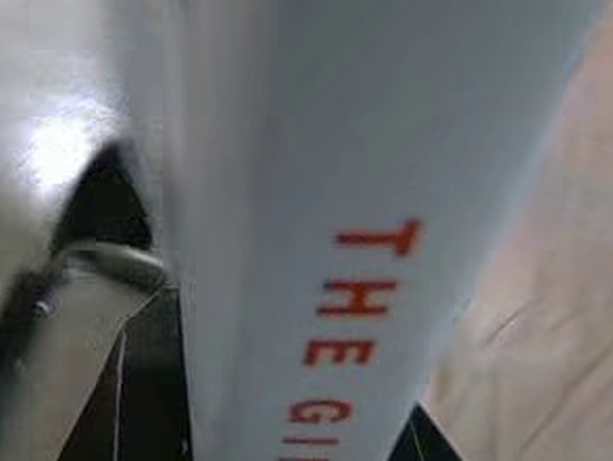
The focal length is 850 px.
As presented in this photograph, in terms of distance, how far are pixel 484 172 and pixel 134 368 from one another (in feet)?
0.15

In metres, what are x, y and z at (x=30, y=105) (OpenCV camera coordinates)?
(-0.195, -0.089, 0.578)

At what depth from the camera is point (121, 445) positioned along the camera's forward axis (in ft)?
0.24

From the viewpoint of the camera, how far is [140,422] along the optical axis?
0.07m

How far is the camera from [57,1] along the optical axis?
573 millimetres

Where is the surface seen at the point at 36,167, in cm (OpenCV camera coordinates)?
(-19.2, -4.5, 58.3)

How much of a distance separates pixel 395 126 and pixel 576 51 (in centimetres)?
1.0

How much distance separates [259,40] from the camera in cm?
4.3

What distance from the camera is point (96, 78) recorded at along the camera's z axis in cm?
58.4

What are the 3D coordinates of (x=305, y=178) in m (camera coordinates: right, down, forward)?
(0.000, -0.003, 0.046)

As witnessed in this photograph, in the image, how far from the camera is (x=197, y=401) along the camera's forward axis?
0.206ft

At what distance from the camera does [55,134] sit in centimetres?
58.3

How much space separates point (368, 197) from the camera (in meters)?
0.05

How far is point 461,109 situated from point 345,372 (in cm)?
2.0

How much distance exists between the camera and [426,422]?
85 mm
